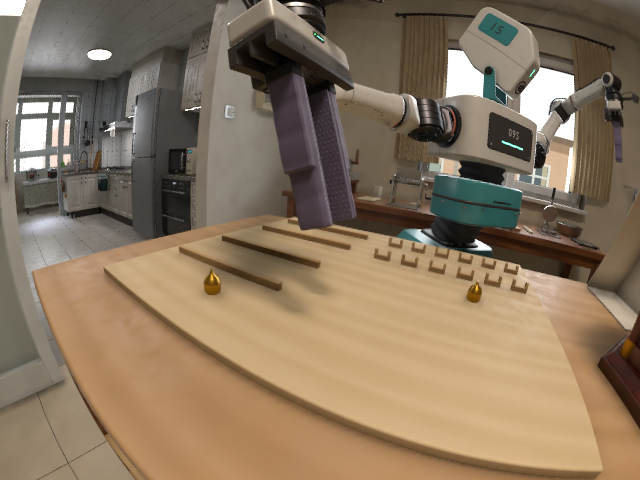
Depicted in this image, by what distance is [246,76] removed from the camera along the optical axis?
1.659 meters

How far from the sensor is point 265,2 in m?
0.148

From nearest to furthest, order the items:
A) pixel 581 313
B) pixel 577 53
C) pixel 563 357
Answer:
pixel 563 357, pixel 581 313, pixel 577 53

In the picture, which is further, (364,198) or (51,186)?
(51,186)

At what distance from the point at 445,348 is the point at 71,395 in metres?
1.499

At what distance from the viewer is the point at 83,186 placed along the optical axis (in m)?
3.670

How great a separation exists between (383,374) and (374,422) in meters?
0.048

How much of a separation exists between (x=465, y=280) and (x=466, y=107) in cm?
45.2

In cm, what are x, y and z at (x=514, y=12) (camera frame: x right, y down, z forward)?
(153.6, -179.6, 133.0)

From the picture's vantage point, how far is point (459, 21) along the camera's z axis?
158.1 cm

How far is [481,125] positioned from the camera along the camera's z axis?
1.870 ft

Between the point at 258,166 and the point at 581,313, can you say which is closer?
the point at 581,313

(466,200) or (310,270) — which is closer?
(310,270)

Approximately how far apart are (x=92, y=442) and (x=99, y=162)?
5.332 m

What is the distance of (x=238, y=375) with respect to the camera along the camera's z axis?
0.186 metres

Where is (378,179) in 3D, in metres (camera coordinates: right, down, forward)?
(0.473, -0.490, 2.221)

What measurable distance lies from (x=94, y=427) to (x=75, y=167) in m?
5.018

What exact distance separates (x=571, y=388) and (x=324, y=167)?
0.297m

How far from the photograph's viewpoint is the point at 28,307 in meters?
0.700

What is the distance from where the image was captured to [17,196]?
3.560m

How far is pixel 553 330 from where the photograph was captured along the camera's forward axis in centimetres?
23.7

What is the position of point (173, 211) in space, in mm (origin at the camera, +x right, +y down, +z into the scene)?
(-1590, -309, 2780)

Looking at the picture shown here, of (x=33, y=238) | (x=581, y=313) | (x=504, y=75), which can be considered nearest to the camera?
(x=581, y=313)
